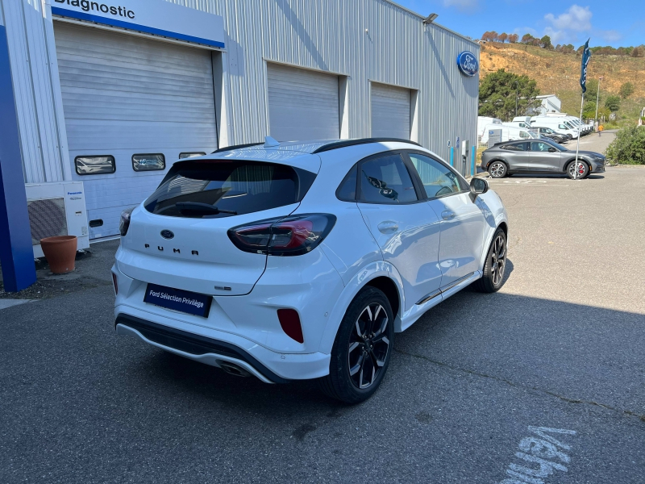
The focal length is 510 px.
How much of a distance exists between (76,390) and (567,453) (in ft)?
10.2

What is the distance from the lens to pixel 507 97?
7294cm

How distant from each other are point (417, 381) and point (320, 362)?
101 centimetres

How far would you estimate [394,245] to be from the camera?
3.45m

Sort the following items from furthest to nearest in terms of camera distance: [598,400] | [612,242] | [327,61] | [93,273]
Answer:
[327,61], [612,242], [93,273], [598,400]

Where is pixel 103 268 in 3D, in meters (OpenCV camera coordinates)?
(-2.98, 0.36, 6.92)

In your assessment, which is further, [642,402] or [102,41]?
[102,41]

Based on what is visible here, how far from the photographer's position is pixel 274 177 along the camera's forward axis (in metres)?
3.13

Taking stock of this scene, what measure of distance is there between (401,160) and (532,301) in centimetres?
232

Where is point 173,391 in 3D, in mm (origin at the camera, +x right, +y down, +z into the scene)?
(-1008, 1014, 3445)

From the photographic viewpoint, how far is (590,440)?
2.82m

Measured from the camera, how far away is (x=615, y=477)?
2.51 m

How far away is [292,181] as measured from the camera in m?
3.08

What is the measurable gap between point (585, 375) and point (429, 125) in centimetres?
1569

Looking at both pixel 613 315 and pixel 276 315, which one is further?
pixel 613 315

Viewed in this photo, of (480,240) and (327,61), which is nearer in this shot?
(480,240)

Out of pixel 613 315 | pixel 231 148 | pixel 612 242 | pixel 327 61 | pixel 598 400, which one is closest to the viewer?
pixel 598 400

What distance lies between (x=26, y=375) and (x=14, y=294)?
2.47m

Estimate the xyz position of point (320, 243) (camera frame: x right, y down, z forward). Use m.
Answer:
(-0.01, 0.01, 2.86)

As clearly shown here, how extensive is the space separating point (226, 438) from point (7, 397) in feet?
5.44

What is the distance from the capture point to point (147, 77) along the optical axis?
362 inches

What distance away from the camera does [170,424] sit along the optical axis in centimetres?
304

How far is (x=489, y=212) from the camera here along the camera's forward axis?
522cm
